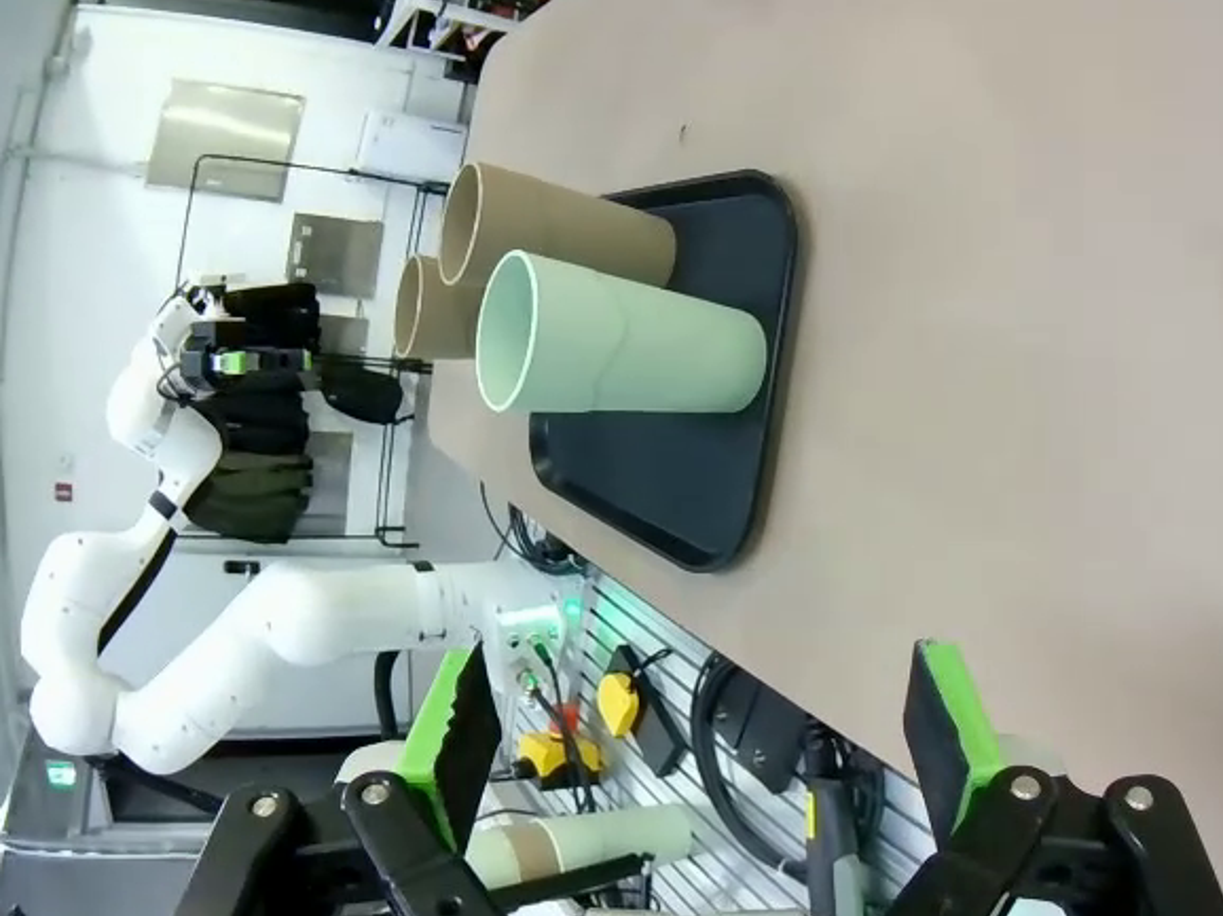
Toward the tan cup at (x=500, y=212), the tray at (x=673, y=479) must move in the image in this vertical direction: up.
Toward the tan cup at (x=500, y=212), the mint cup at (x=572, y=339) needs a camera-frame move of 6.0 cm left, 9.6 cm up and 8.4 cm forward.
